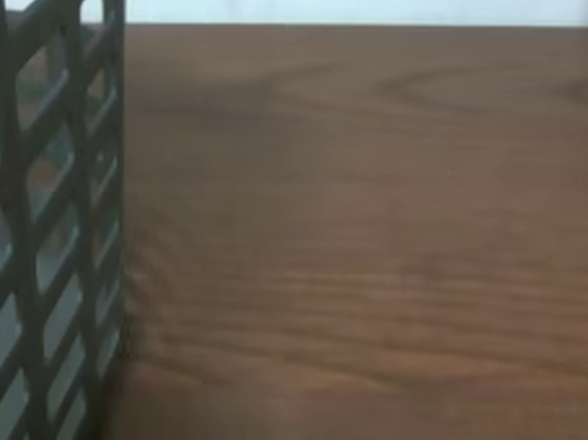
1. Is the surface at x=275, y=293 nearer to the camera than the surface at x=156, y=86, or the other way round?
the surface at x=275, y=293
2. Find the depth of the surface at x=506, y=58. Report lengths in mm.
548 millimetres
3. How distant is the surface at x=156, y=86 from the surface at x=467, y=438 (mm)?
305 millimetres
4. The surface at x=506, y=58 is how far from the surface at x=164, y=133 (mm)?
234 millimetres
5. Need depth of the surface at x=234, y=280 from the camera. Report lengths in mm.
368 millimetres
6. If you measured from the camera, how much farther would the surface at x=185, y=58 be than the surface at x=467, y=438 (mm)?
246 millimetres
